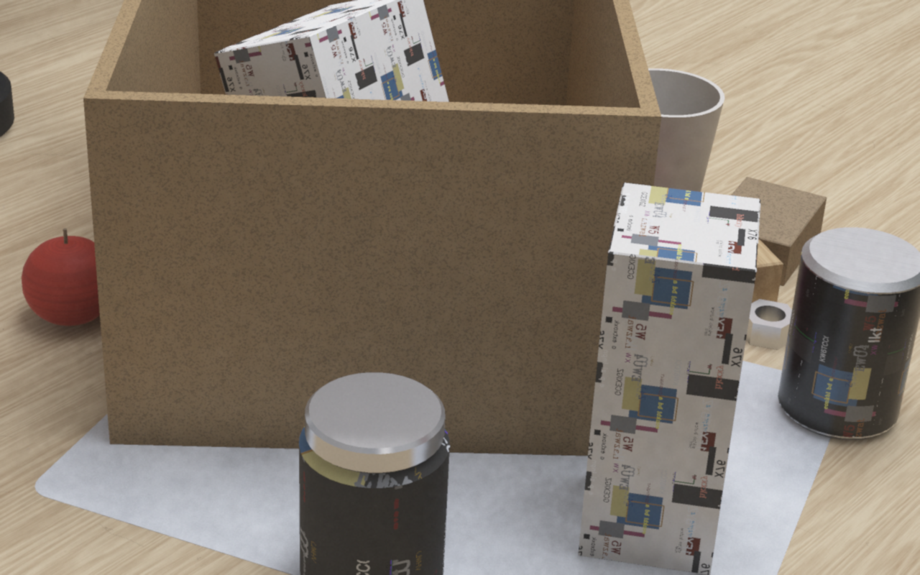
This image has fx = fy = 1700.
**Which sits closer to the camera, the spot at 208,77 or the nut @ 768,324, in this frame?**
The nut @ 768,324 is the nearer one.

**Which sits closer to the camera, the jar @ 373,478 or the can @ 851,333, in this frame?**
The jar is the nearer one.

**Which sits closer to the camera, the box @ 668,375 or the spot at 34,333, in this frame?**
The box @ 668,375 is the nearer one.

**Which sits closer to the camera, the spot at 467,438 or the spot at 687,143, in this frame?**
The spot at 467,438 is the nearer one.

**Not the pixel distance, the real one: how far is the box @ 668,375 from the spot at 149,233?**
29.0 centimeters

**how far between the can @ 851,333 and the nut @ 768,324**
approx 12.4 centimeters

